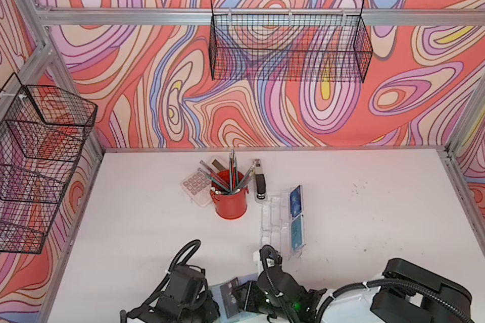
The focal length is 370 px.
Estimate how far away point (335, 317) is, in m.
0.646
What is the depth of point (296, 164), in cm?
122.7
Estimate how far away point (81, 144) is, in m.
0.805
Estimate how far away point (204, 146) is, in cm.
127.3
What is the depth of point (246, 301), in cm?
79.2
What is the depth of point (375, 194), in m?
1.127
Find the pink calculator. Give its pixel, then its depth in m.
(198, 184), 1.124 m
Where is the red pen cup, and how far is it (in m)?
(229, 190), 1.042 m
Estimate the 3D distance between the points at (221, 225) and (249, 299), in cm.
31.2
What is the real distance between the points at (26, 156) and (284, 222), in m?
0.626
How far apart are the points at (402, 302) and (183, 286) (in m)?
0.380
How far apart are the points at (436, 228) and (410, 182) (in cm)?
17.5
